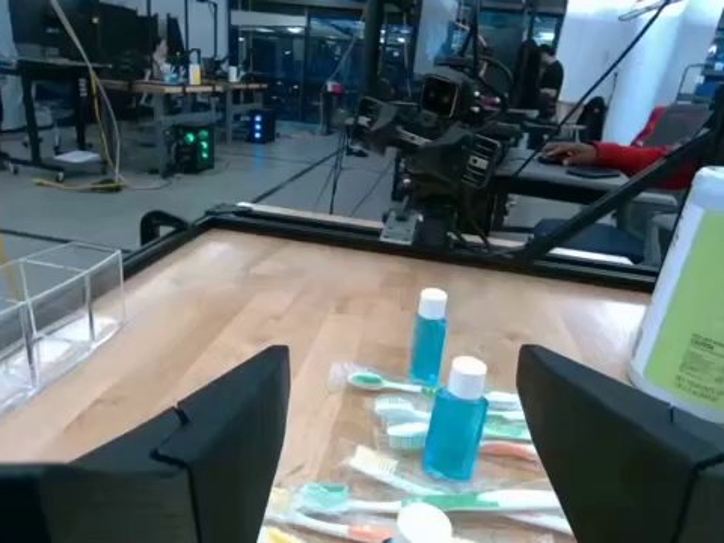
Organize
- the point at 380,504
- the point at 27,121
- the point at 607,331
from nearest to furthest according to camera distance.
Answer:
the point at 380,504, the point at 607,331, the point at 27,121

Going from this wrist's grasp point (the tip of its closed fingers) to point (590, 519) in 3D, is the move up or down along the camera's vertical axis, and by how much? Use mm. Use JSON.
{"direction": "down", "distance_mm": 20}

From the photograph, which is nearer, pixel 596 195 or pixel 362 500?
pixel 362 500

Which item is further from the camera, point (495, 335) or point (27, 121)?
point (27, 121)

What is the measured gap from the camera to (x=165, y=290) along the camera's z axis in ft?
1.876

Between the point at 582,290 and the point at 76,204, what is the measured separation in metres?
3.683

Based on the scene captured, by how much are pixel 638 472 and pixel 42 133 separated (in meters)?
5.422

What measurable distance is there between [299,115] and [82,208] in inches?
113.95

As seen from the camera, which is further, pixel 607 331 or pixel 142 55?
pixel 142 55

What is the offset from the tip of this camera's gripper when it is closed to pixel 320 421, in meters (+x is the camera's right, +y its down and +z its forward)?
(-0.042, 0.099, 0.276)

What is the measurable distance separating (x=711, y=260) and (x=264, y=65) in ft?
18.676

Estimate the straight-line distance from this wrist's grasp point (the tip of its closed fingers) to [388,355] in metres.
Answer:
0.385

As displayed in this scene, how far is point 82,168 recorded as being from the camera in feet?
13.529

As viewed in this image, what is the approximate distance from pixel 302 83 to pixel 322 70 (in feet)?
0.878

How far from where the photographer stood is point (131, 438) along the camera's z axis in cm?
6.4

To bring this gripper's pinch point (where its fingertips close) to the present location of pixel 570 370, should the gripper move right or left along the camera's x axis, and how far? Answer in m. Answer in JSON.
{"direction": "right", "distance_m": 0.029}

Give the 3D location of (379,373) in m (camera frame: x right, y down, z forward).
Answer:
(0.016, 0.096, 0.458)

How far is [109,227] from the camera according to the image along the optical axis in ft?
10.301

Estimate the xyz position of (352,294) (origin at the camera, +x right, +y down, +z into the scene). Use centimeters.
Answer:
(-1.2, 2.9, 61.1)

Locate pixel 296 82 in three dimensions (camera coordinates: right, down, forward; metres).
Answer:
(-0.742, -2.133, 5.515)

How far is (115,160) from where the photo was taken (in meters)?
4.309

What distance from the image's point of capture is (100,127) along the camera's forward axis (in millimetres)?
4217

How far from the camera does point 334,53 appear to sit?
17.988ft

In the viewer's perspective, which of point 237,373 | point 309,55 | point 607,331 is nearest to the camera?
point 237,373

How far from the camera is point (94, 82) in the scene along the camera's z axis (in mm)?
3992

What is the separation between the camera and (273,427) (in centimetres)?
9.2

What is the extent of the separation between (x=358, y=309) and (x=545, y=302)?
260mm
